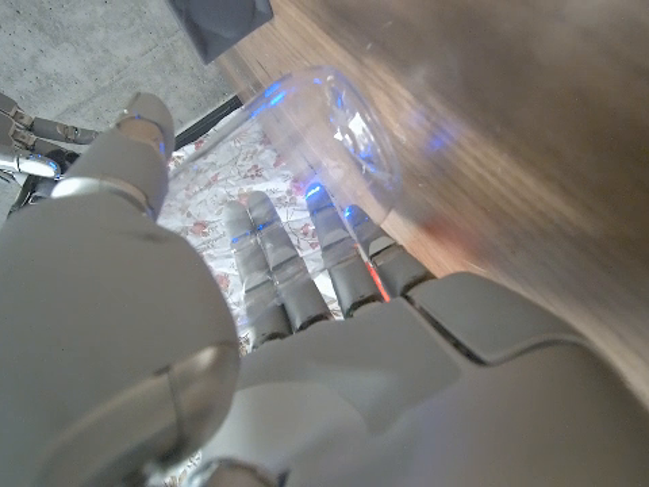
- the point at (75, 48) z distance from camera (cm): 69.1
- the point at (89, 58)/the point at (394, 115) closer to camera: point at (394, 115)
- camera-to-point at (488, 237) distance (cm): 11.9
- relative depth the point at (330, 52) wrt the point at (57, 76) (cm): -55.5
